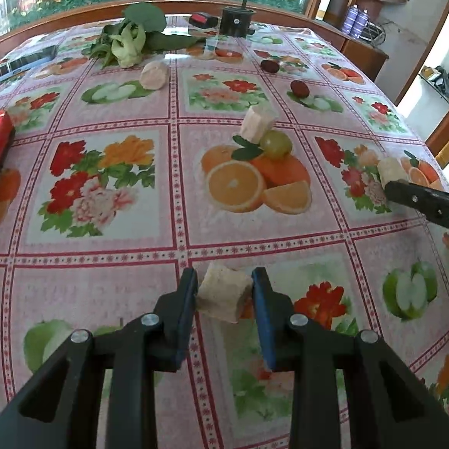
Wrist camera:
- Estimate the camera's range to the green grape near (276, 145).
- 0.182 metres
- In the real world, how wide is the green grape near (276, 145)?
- 0.025 metres
